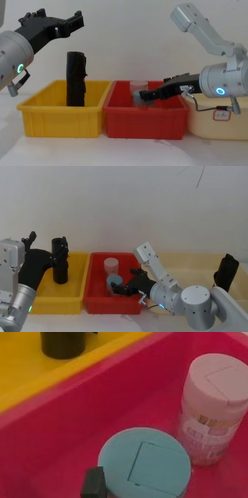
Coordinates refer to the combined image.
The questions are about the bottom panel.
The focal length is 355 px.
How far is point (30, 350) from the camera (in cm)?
35.0
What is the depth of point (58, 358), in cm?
34.6
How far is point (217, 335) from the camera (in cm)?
31.5
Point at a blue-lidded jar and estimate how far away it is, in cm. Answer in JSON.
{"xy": [145, 469], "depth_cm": 18.4}
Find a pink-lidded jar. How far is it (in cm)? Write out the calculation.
Pixel: (217, 405)
Edges: (182, 397), (241, 421)
Size in pixels = √((241 − 182)² + (421 − 397)²) = 64 px
Physical size ≈ 4.5 cm
Distance from the camera = focal length × physical size / size in pixels = 355 × 4.5 / 64 = 25.0 cm
